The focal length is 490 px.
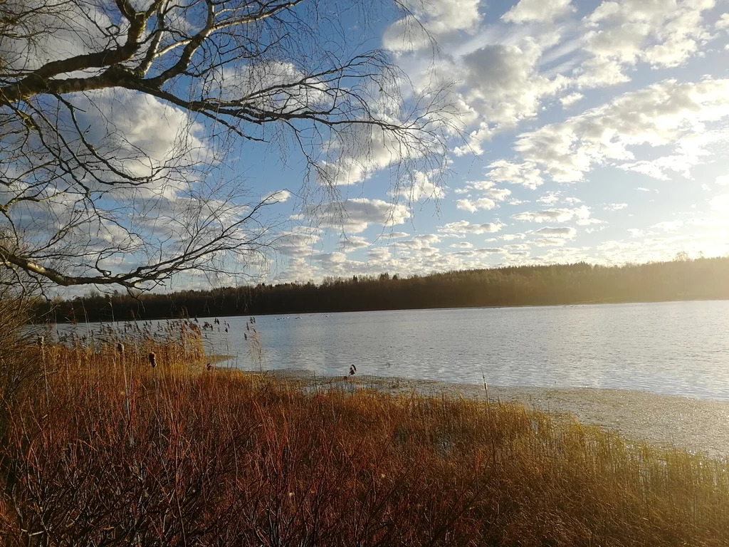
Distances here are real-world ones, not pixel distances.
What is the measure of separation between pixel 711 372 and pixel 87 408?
16.9 metres

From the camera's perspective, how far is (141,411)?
3.52m

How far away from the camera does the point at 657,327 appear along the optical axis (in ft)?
95.3

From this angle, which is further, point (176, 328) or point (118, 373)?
point (176, 328)

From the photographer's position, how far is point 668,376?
1420 centimetres

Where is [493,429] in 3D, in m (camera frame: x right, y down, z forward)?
(2.04, 2.48, 7.79)

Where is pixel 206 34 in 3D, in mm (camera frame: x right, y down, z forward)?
(-824, -1243, 2555)

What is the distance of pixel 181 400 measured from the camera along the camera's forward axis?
4.74 metres

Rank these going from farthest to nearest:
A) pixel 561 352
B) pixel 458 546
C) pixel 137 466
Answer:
pixel 561 352 > pixel 458 546 > pixel 137 466

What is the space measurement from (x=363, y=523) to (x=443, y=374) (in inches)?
507

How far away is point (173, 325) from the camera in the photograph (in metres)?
13.2

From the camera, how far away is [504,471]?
5.62 meters

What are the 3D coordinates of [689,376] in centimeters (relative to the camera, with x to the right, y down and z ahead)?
(936, 296, 1414)

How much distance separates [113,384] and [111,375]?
56.7 inches

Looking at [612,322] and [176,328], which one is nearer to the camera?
[176,328]

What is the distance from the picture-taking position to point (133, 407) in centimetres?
282

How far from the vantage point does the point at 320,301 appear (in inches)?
3127

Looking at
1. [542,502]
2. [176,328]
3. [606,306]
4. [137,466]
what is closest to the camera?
[137,466]

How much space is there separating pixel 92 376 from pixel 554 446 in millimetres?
5897

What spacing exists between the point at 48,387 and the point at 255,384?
24.7ft

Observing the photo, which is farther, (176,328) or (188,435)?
(176,328)

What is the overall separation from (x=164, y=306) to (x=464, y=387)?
10.3 metres

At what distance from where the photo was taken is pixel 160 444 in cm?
272
